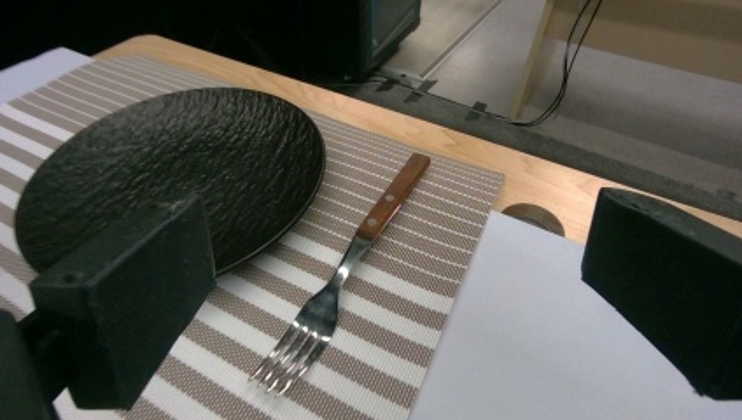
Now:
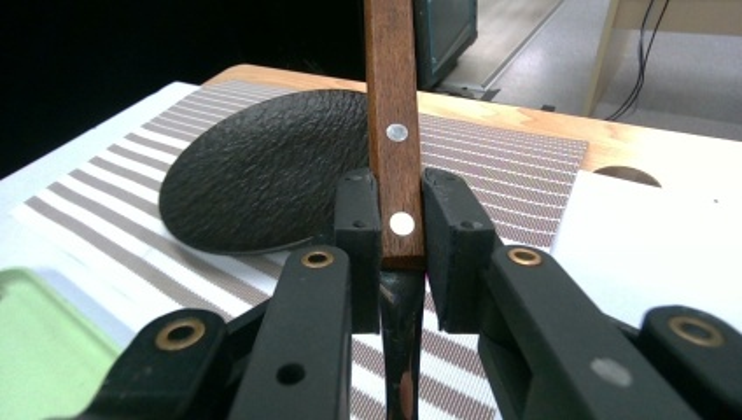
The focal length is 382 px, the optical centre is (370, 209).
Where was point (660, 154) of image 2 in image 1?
[566, 195]
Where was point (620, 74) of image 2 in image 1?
[547, 79]
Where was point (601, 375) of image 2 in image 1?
out of view
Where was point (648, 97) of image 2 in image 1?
[568, 104]
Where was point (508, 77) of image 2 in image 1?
[446, 69]
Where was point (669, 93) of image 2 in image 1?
[585, 103]
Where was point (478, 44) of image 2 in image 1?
[420, 31]
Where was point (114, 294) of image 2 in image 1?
out of view
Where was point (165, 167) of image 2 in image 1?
[34, 162]
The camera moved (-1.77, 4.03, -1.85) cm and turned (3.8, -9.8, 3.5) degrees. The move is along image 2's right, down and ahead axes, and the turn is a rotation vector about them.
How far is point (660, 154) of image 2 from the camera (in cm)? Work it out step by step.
Same point in image 1: (566, 195)
Lens distortion: small
With the camera's turn undone = (566, 195) rotated by (-3.8, 9.8, -3.5) degrees = (656, 205)
Shift in y = 205 - 154 = 51 px
Pixels from centre = 205 - 209 = -4 px
Depth = (focal length · move down - pixels from centre · move ahead) / shift = (382 · 4.03 - (-4) · (-1.85)) / 51 = (1539.46 - 7.4) / 51 = 1532.06 / 51 = 30.0 cm
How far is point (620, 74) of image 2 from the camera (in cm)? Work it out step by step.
Same point in image 1: (547, 79)
Lens distortion: small
With the camera's turn undone = (547, 79) rotated by (-3.8, 9.8, -3.5) degrees = (620, 82)
Shift in y = 82 - 74 = 8 px, too small to triangulate
Depth by eye ≈ 148.3 cm
